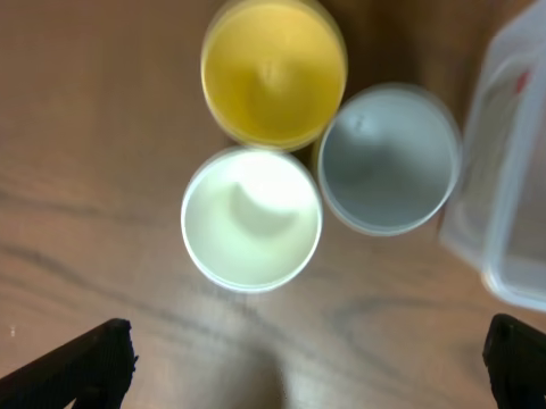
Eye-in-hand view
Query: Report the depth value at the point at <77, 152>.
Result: 28.8 centimeters.
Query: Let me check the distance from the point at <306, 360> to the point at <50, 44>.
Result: 30.8 centimeters.
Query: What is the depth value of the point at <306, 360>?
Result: 29.7 centimeters.
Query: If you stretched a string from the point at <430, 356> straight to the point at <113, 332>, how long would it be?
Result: 27.4 centimeters.
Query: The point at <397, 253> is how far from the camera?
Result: 28.2 centimeters.
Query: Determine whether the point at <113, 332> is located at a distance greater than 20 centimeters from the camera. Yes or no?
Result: No.
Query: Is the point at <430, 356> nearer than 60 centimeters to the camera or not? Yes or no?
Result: Yes.
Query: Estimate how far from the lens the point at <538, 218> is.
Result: 27.1 centimeters.
